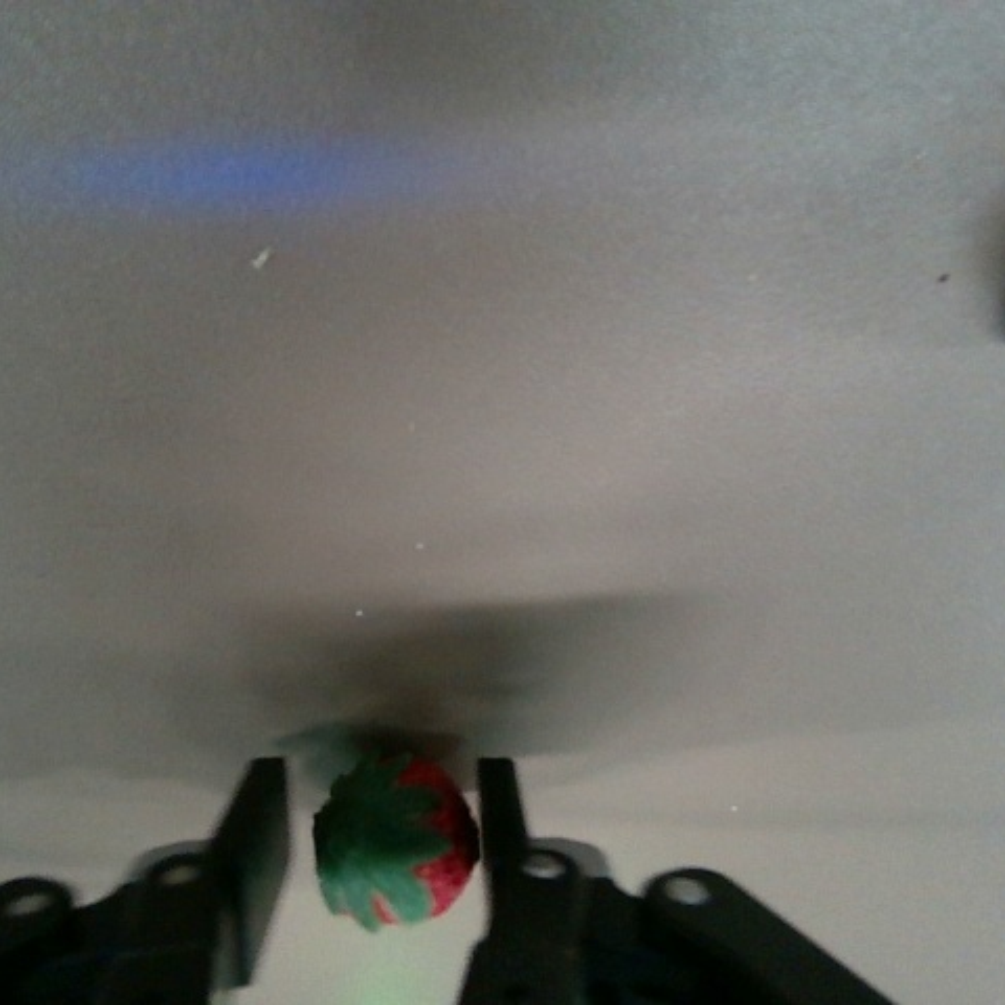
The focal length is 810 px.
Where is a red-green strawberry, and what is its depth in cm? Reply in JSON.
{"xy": [396, 832], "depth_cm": 14.0}
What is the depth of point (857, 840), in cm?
18.9
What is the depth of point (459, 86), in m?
0.085
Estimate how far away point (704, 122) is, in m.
0.087
